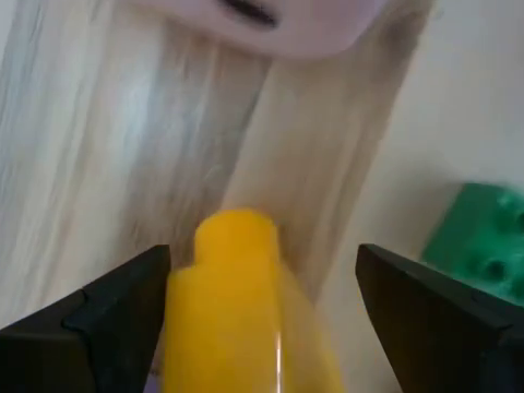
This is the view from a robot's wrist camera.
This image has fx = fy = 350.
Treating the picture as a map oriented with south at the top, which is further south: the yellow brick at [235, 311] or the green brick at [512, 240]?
the green brick
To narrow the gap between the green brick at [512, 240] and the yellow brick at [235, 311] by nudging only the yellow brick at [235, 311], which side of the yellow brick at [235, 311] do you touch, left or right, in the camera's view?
left
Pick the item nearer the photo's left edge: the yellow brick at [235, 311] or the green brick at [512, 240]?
the yellow brick
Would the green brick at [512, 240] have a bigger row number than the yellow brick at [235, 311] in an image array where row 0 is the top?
no
